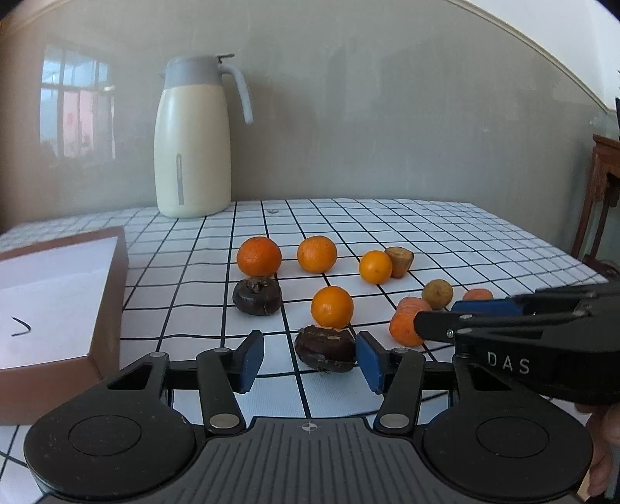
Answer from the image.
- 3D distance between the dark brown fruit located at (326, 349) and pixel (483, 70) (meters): 0.804
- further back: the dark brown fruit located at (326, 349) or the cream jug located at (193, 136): cream jug
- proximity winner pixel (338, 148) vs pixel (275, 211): pixel (275, 211)
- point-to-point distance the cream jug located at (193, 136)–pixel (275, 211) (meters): 0.188
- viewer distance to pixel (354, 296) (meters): 0.260
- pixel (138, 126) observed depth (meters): 0.451
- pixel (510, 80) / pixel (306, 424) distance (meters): 0.928
